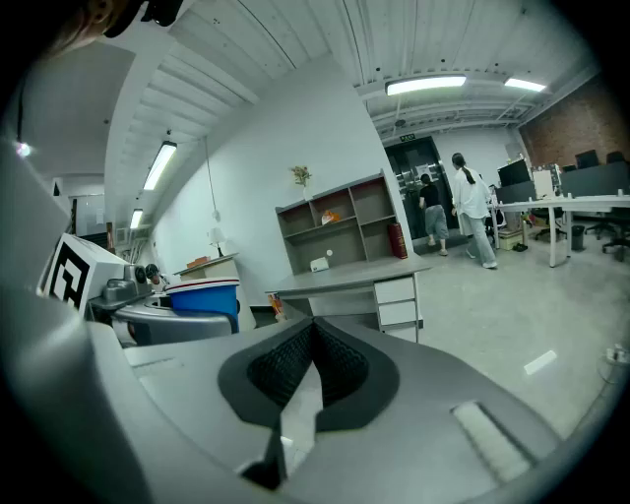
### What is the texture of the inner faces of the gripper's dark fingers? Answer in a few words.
A fine, bumpy grid texture

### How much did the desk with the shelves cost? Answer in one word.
Unknown

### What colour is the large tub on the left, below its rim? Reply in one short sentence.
The tub is blue.

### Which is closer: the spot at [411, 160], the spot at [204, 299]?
The spot at [204, 299]

